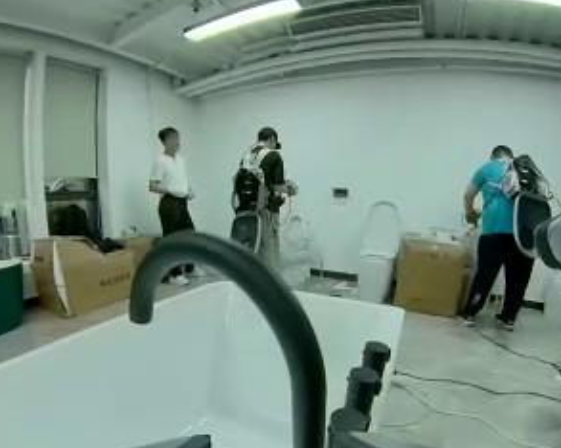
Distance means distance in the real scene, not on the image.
Operator: Give an estimate of the distance between point 90,232 and point 249,311.
Robot: about 2.81 metres
Operator: Give an estimate of the distance between point 431,309 and point 345,246.
Robot: about 1.33 metres
Operator: Give an estimate of the distance between point 156,186 and point 228,203.
Robot: about 1.31 metres
Operator: Guess how far point 345,246 is from the lens.
Robot: about 3.37 metres
Operator: point 69,238 vs point 249,311, which is further away
Robot: point 69,238
Operator: Is point 431,309 nearer than 1.3 metres to the camera or not? Return a boolean.
Robot: false
